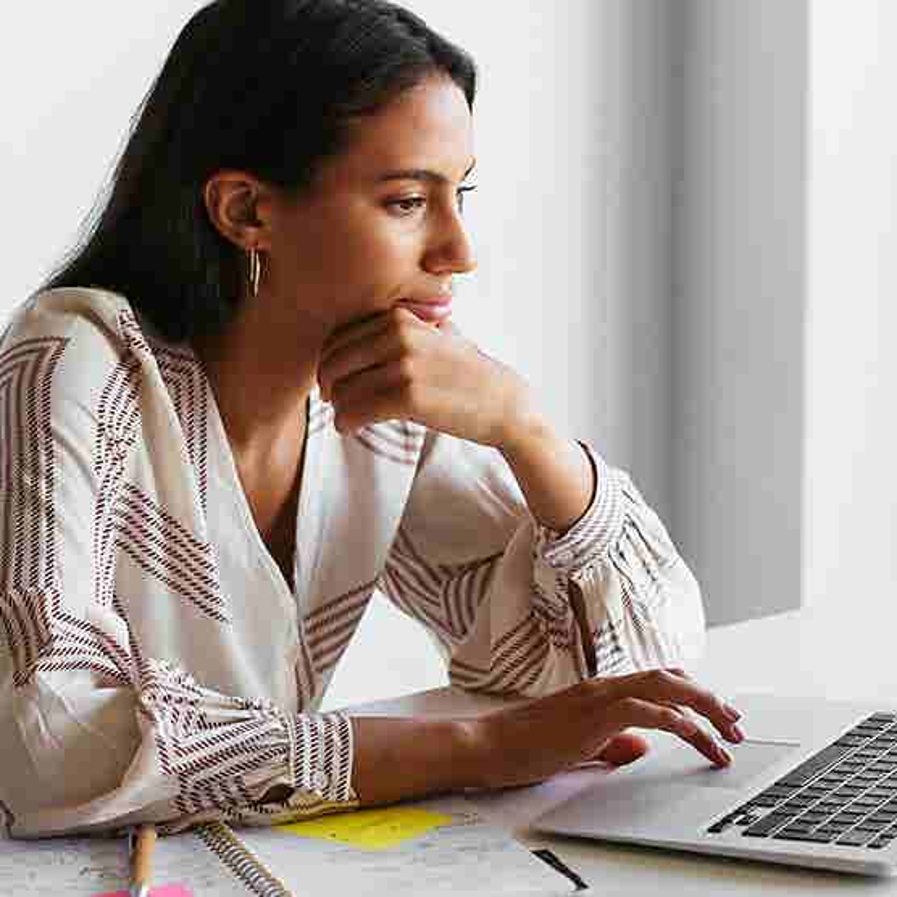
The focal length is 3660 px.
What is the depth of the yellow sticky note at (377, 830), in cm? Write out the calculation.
Edges: (286, 833), (451, 815)
Actual span: about 10.1 cm
Span in the image = sqrt((451 - 286)^2 + (833 - 815)^2) = 166 px
Depth = focal length * actual span / span in the image = 3660 * 10.1 / 166 = 222.7 cm
